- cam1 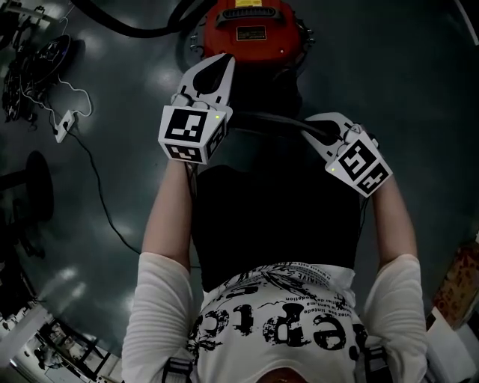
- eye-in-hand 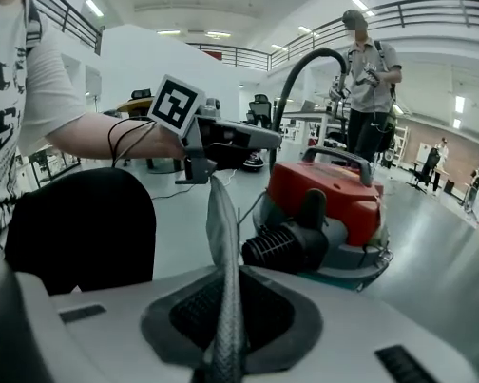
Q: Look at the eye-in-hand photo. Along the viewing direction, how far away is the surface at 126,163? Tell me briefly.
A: 1.80 m or so.
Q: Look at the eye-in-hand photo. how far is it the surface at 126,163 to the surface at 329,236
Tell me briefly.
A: It's about 2.51 m.
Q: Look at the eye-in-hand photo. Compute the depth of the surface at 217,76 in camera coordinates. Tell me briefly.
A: It's 3.46 m away.
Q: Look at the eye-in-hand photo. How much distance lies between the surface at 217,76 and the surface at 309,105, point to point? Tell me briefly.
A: Straight line: 2.89 m.
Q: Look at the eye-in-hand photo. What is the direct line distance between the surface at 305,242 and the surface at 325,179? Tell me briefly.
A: Best guess: 0.11 m.
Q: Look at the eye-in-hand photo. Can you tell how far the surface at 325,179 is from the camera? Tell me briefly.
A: Close to 0.21 m.
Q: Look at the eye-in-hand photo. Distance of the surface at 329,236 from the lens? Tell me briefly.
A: The camera is 0.17 m from the surface at 329,236.
